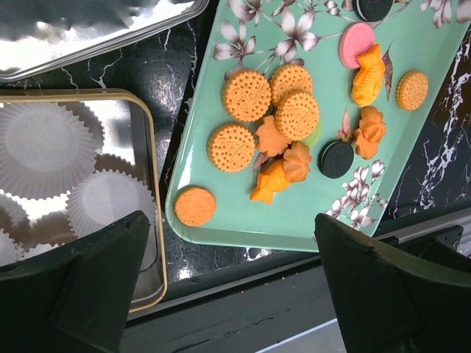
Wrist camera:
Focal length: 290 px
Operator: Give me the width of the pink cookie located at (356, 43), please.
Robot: 4.7cm
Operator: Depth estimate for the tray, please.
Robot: 36.0cm
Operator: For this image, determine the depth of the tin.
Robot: 22.1cm
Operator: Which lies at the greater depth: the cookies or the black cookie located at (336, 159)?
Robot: The black cookie
